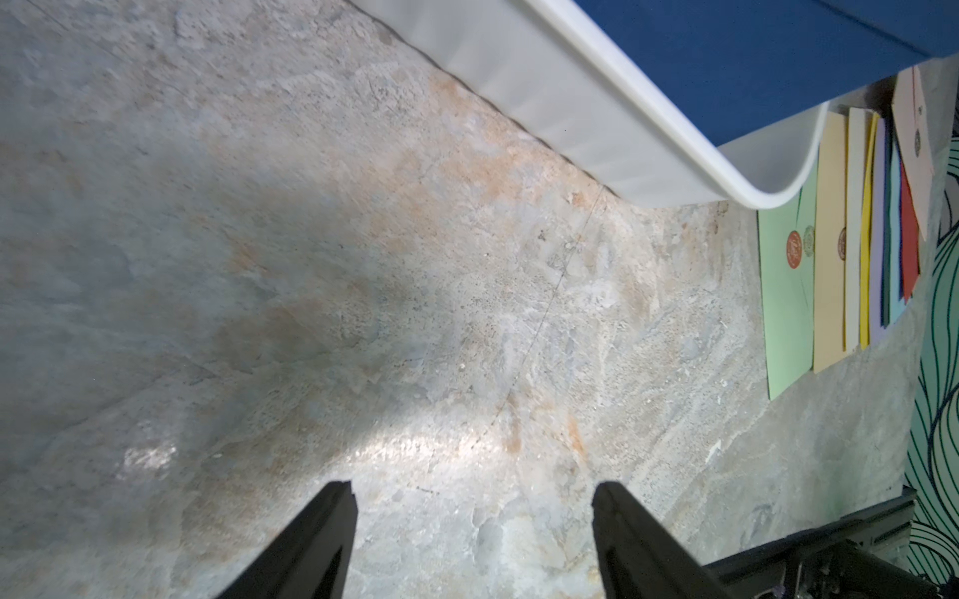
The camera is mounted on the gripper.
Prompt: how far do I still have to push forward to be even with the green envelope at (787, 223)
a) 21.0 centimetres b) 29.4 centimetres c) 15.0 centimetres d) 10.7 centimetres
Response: a)

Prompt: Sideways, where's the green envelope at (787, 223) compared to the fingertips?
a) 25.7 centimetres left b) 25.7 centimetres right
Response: b)

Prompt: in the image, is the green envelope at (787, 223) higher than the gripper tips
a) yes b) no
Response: a)

